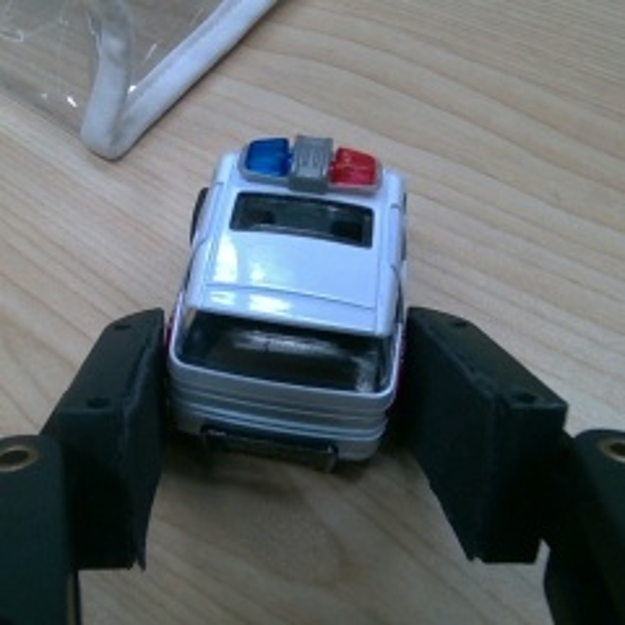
[INFO] the toy car physical width (cm): 3.1
[INFO] the toy car long side (cm): 5.2
[INFO] camera-to-toy car distance (cm): 7.9
